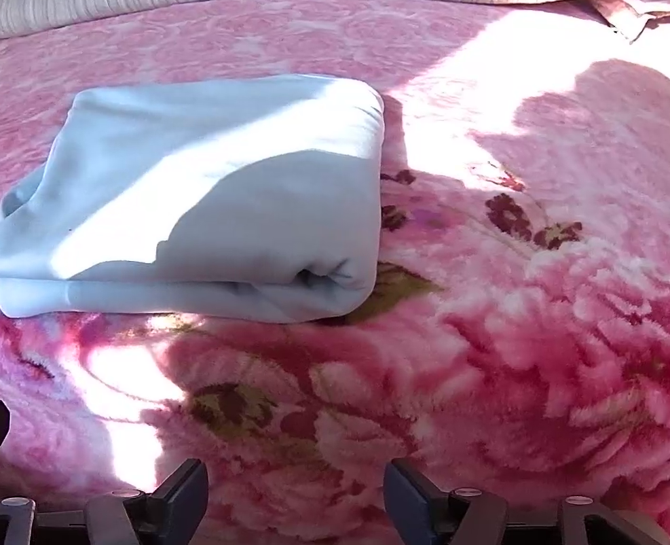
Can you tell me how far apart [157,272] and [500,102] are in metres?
0.398

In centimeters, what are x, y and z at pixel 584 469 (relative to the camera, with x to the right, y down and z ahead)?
(14.2, 10.3, 24.4)

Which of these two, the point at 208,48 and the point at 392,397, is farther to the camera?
the point at 208,48

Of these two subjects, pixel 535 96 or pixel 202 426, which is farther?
pixel 535 96

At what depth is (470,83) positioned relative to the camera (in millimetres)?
527

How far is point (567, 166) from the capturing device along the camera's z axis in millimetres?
378

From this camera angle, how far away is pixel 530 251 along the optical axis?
0.946 ft

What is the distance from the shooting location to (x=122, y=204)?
0.827 feet

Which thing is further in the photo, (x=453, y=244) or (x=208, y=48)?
(x=208, y=48)

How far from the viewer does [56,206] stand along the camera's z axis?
0.266 metres

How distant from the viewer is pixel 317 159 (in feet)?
0.960

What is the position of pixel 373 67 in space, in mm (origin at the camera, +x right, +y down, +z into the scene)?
(49, -242, 568)

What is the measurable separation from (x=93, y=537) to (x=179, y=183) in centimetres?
22.2

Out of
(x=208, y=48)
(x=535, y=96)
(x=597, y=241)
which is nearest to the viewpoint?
(x=597, y=241)

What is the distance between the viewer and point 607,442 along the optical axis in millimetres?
236

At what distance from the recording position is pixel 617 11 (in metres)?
0.768

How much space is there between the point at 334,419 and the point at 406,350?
0.052 metres

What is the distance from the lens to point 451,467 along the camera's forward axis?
247 millimetres

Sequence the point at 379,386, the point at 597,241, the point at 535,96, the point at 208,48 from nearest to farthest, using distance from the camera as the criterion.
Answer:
the point at 379,386 → the point at 597,241 → the point at 535,96 → the point at 208,48

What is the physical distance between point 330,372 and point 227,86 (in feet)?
0.898

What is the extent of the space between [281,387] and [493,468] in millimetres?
120

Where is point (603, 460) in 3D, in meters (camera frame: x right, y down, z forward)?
(0.152, 0.097, 0.241)

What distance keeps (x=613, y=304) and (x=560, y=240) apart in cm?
5.6
